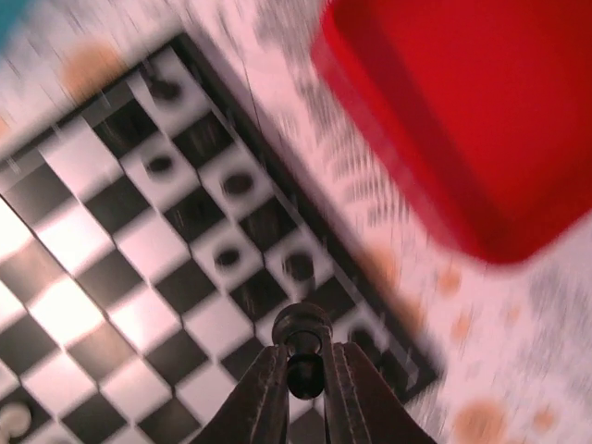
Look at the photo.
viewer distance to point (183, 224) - 240 mm
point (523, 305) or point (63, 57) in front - point (63, 57)
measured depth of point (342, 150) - 262 mm
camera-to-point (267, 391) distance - 68 mm
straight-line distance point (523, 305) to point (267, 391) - 278 mm
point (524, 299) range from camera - 284 mm
